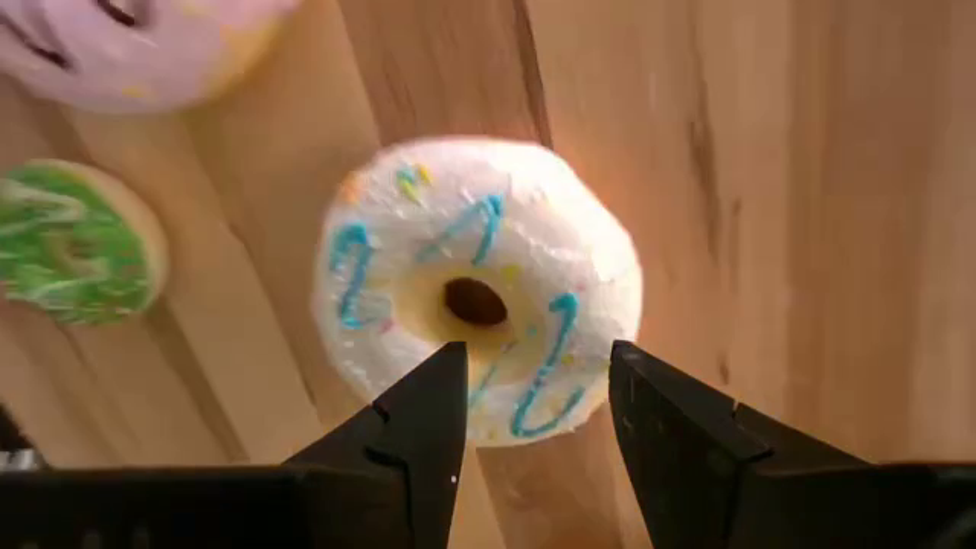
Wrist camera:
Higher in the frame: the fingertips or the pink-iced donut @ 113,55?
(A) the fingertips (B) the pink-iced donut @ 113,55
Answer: B
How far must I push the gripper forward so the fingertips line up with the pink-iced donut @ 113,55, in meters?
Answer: 0.014 m.
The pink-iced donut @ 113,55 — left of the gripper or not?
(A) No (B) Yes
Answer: B
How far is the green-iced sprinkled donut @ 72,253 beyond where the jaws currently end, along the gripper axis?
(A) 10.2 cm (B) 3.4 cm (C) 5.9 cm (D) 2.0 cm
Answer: B
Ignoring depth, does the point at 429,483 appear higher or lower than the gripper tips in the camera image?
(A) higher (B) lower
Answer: B
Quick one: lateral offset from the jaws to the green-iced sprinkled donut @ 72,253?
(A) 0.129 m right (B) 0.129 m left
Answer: B
